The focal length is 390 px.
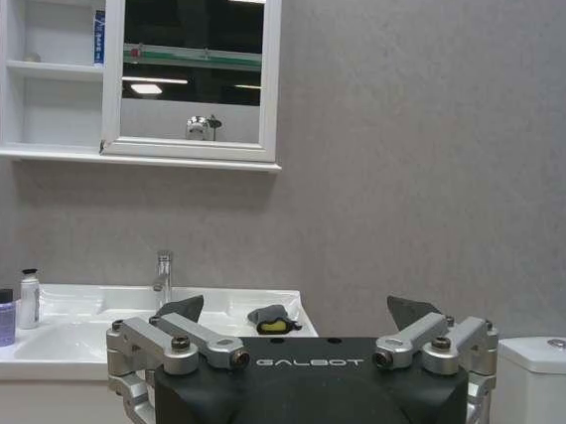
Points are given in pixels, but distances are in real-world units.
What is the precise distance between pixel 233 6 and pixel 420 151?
722mm

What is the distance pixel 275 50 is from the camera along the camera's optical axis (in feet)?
3.613

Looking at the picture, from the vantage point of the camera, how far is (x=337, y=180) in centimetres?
124.1

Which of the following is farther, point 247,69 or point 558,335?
point 558,335

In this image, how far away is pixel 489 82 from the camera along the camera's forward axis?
128.3cm

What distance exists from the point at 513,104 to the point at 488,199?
0.326 m

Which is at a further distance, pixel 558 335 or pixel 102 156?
pixel 558 335

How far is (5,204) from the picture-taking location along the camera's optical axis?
1.132 metres

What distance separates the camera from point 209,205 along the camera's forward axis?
3.929 feet

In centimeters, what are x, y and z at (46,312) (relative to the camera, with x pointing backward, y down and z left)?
(-108.3, 28.5, 67.2)

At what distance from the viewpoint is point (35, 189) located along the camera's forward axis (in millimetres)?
1140

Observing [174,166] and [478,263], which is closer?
[174,166]

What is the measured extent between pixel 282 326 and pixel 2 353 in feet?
2.035

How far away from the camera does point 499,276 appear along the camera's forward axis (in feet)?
4.292

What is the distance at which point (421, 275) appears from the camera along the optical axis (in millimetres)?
1281

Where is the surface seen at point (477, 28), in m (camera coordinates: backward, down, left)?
(-1.270, -0.601, -0.634)

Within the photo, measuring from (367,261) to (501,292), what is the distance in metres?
0.480

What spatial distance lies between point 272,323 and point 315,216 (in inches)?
15.14

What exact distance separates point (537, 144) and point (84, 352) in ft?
5.017

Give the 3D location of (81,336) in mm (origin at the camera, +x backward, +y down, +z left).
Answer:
(-1022, 333, 537)

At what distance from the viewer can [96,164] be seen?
3.788 feet
